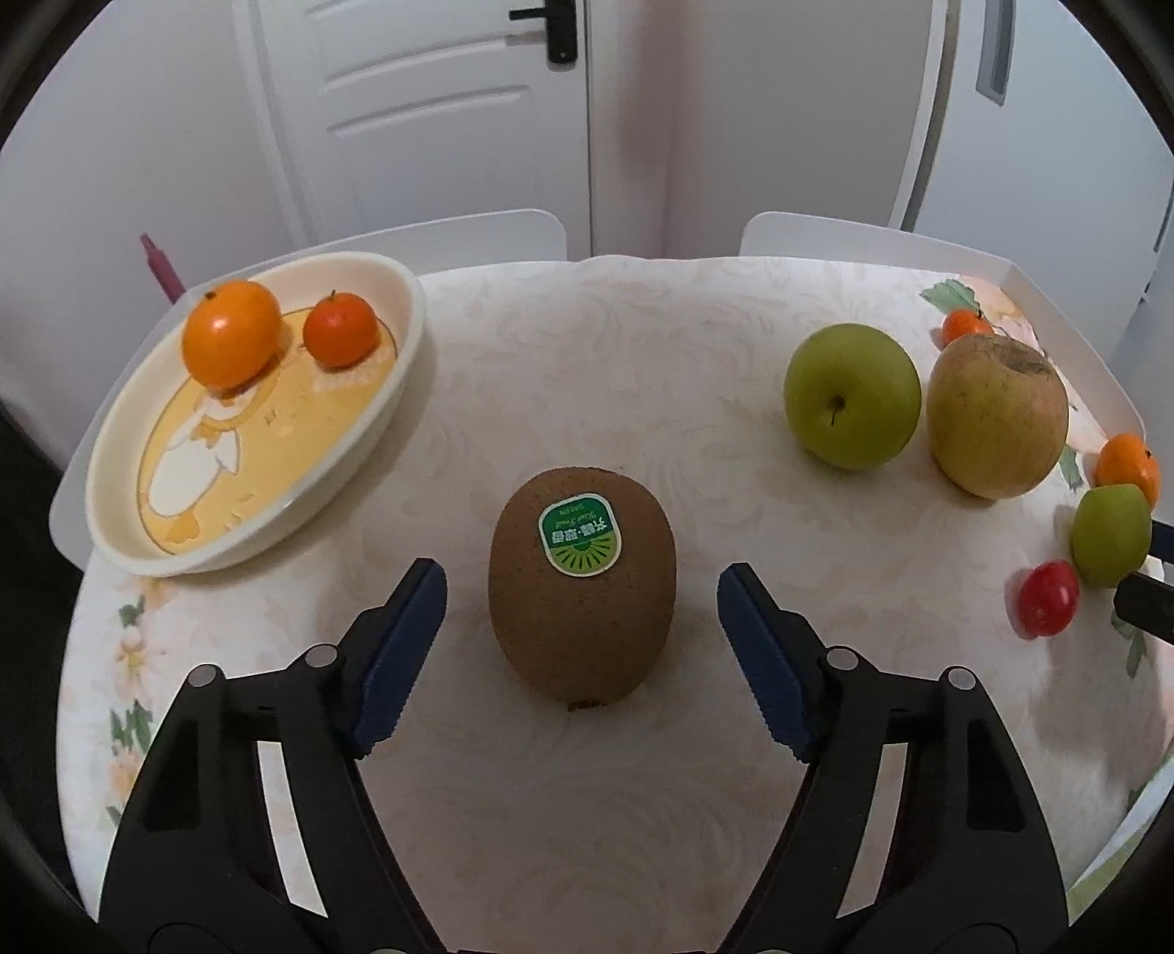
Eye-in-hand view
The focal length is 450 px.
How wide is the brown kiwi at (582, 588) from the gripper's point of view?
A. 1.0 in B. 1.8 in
B

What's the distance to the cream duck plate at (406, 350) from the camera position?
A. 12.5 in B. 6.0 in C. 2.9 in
B

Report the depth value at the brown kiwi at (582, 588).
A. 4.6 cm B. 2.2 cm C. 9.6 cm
C

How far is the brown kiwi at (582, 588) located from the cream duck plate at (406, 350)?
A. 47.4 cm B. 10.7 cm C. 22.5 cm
B

